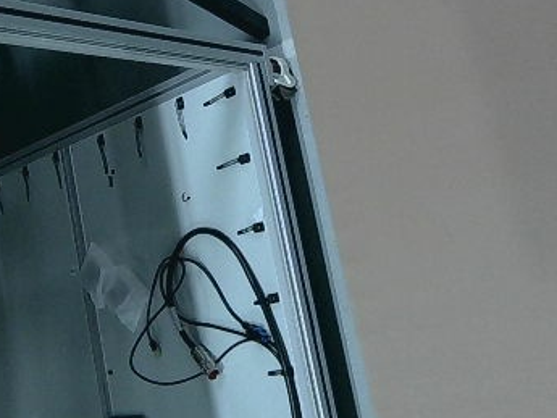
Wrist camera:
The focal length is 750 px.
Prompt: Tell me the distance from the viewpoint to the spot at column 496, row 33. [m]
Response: 0.353 m.

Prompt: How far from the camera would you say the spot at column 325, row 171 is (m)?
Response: 0.412 m.

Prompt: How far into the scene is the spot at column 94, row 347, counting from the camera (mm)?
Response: 1241 mm.

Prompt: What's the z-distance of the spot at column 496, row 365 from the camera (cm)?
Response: 35.1 cm.

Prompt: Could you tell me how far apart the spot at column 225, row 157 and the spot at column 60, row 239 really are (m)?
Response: 0.402 m.

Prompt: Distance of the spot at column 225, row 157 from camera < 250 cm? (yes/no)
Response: Yes.

